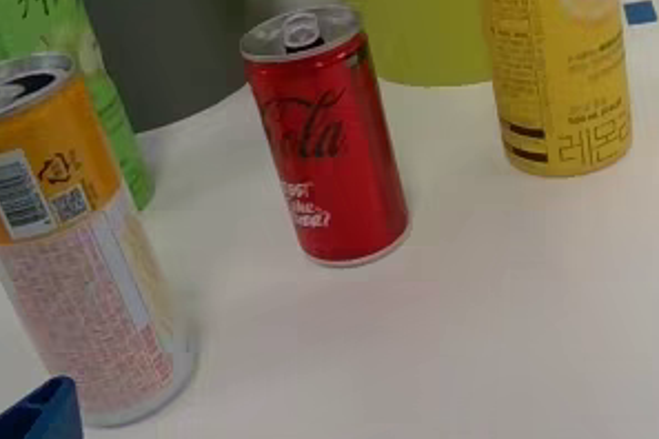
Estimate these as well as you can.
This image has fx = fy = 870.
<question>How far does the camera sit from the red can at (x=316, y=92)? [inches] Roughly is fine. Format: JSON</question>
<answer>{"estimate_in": 14}</answer>
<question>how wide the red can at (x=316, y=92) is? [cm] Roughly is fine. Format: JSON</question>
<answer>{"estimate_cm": 5}</answer>
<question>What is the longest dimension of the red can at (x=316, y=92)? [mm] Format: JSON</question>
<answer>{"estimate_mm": 114}</answer>
